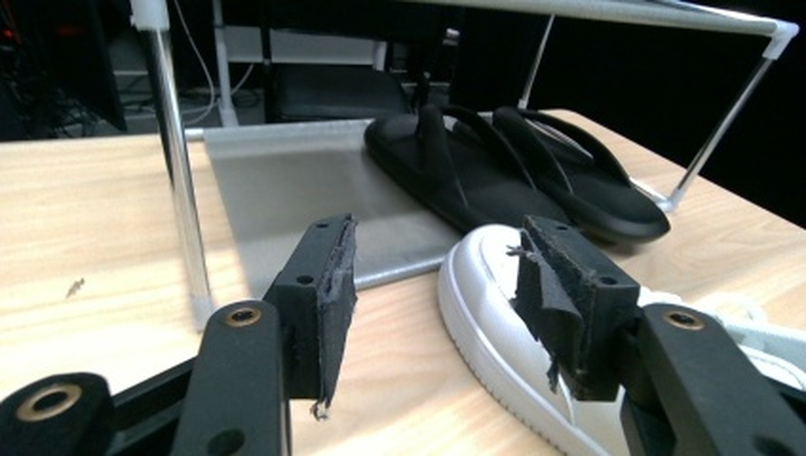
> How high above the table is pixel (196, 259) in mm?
Its height is 57 millimetres.
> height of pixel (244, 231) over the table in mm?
It's 0 millimetres up.
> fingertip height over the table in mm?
I'd estimate 139 millimetres.
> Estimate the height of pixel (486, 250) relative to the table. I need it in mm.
It's 57 millimetres up.
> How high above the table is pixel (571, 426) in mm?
Its height is 28 millimetres.
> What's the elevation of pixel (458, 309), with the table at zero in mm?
It's 30 millimetres up.
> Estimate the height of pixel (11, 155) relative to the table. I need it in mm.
Its height is 0 millimetres.
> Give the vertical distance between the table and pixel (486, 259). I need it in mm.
It's 56 millimetres up.
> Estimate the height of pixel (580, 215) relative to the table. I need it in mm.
It's 31 millimetres up.
